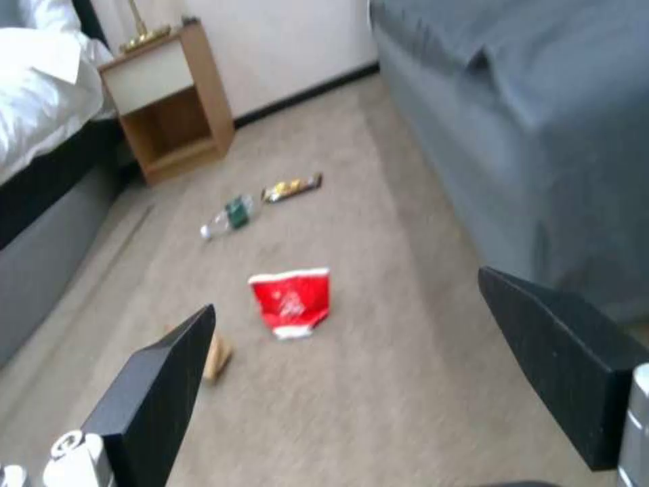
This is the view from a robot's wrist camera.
Input: depth of the surface at (502,50)
Roughly is fine. Don't use digits.
Output: three hundred seventy-seven millimetres
Input: How far from the camera would you say the surface at (391,110) is? Roughly is fine. Don't use digits.
Output: one thousand two hundred ninety-six millimetres
Input: Is it the surface at (225,192) or the surface at (321,177) that's farther from the camera?
Output: the surface at (225,192)
Input: Find out if the surface at (223,19) is farther than 2500 millimetres from the camera
Return a boolean.
Output: false
Input: Is the surface at (411,68) more than 300 millimetres from where the picture was taken? Return a boolean.
Output: true
Input: What's the depth of the surface at (372,246) in this frame? Roughly is fine. Don't use digits.
Output: seven hundred sixty-seven millimetres
